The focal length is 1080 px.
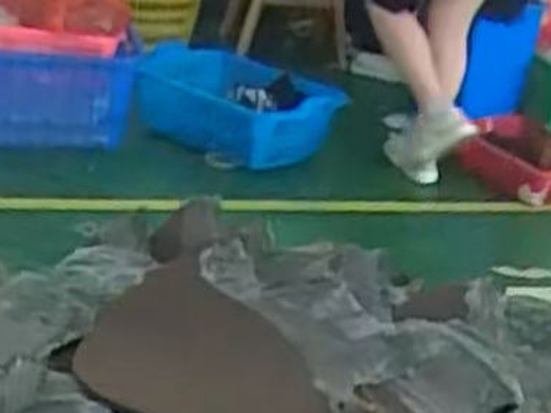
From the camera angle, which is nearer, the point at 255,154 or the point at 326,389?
the point at 326,389

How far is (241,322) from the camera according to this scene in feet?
1.963

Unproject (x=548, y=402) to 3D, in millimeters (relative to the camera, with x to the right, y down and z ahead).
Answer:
(153, 110, 598)

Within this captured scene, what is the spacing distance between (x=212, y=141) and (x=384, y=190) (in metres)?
0.486

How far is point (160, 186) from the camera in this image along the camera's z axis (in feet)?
8.557

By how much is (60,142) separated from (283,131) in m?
0.704

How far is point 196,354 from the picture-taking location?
1.843ft

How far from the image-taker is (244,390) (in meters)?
0.530

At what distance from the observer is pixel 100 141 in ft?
8.201

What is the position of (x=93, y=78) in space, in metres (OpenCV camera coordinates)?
(-0.386, -0.271, 2.321)

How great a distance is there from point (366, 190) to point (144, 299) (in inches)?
92.32

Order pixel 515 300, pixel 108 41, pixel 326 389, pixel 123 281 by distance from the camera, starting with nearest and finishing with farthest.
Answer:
pixel 326 389 → pixel 123 281 → pixel 515 300 → pixel 108 41

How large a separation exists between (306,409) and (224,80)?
2.101m

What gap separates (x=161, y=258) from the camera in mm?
651

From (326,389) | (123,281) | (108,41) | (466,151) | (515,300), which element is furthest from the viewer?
(466,151)

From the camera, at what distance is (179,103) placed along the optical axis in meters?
2.516

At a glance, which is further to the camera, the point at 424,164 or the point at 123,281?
the point at 424,164

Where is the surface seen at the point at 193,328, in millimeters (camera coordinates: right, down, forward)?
(-44, 66, 588)

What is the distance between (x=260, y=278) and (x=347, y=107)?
2279mm

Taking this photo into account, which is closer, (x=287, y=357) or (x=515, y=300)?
(x=287, y=357)

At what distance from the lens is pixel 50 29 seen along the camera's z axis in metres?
2.204

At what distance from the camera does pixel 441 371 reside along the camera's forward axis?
1.937 feet

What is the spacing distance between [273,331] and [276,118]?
2.320 meters
